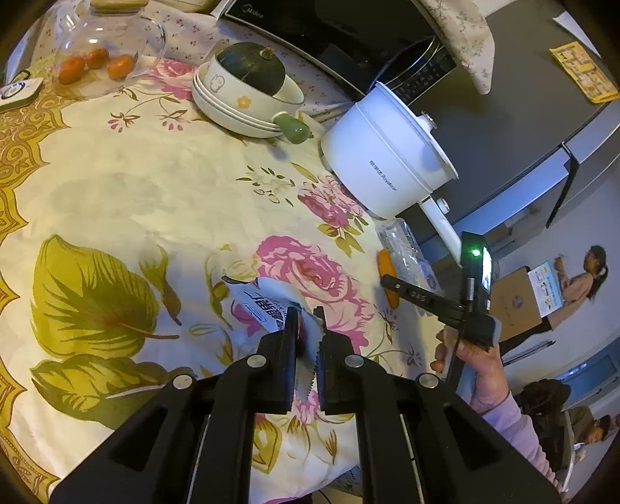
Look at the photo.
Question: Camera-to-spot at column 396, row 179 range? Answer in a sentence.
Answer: I'd say 13.8 inches.

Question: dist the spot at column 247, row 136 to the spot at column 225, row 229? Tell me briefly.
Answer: 6.7 inches

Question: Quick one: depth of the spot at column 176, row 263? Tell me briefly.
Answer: 6.5 inches, roughly.

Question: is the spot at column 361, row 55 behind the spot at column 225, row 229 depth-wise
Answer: yes

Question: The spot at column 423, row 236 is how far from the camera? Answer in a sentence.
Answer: I'd say 23.5 inches.

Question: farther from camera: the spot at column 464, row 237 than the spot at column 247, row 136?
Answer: no

